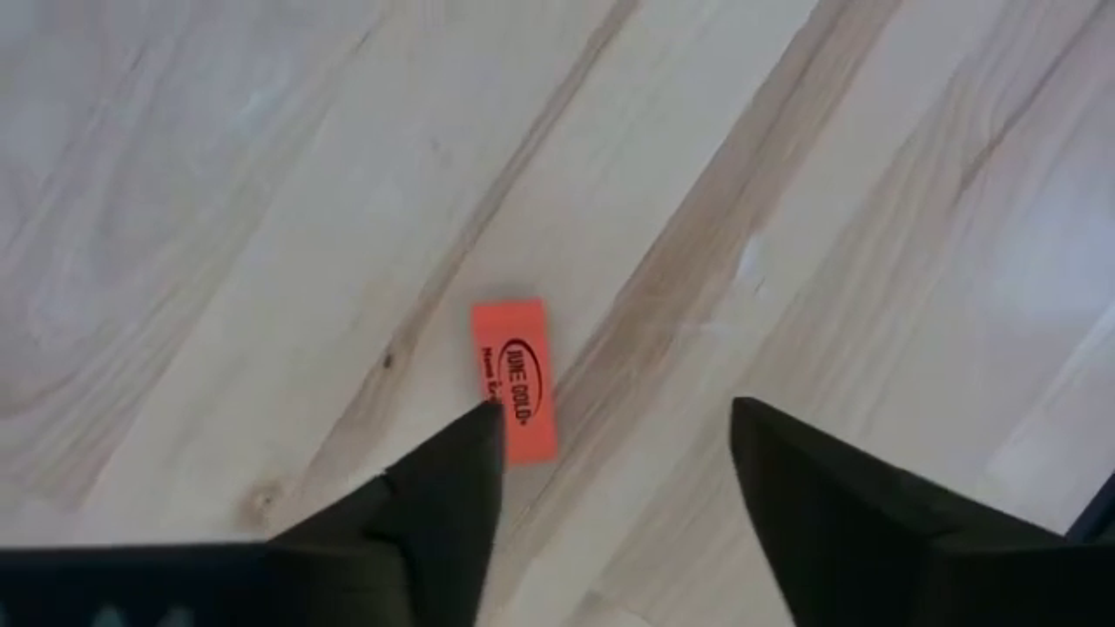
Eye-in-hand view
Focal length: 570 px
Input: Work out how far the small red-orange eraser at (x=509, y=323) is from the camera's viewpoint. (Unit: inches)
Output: 6.2
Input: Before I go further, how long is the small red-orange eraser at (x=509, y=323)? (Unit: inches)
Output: 1.8
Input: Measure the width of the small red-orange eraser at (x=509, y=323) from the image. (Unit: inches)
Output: 0.8
